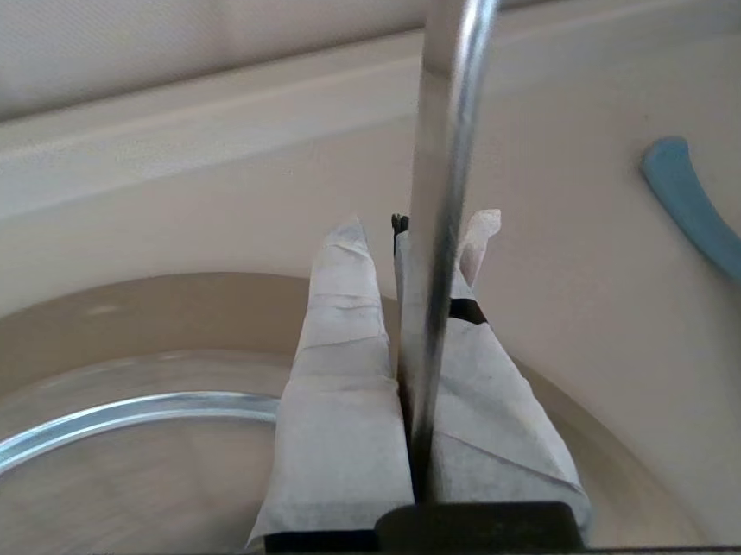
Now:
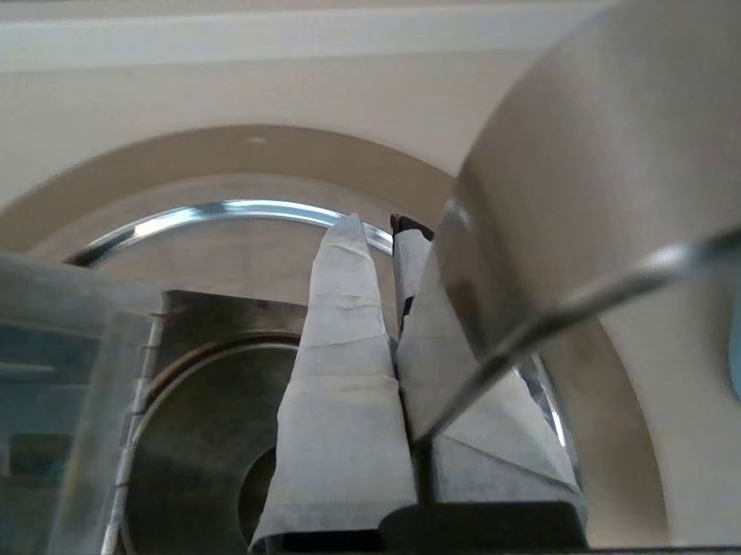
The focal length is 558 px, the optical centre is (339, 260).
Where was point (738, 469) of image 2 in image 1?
out of view
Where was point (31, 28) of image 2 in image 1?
out of view
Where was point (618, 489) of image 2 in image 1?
out of view
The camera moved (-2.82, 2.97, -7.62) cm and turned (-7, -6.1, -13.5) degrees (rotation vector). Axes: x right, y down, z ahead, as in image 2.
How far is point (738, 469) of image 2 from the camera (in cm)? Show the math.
In image 1: out of view, so can't triangulate
Depth by eye ≈ 22.3 cm
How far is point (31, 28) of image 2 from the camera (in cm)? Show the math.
In image 1: out of view, so can't triangulate
Depth by eye ≈ 25.6 cm
